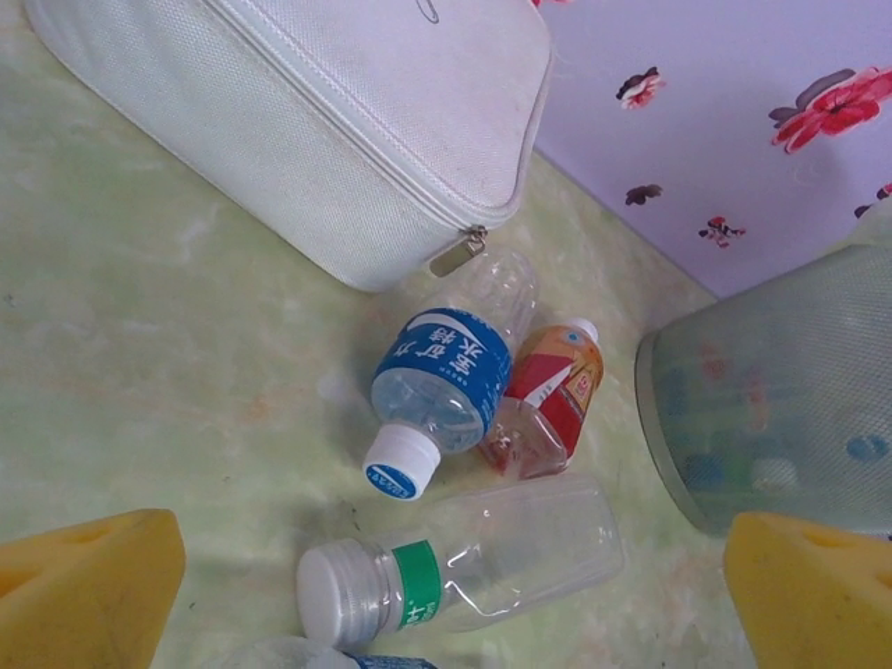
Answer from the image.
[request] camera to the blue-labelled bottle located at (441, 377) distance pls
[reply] The camera is 10 in from the blue-labelled bottle located at (441, 377).
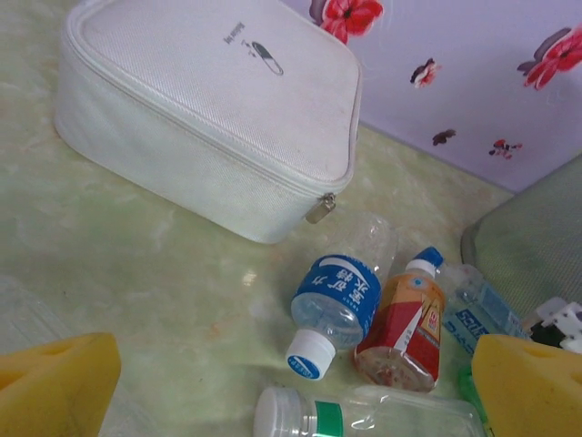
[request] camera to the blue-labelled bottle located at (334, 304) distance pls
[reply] The camera is 10 in from the blue-labelled bottle located at (334, 304).
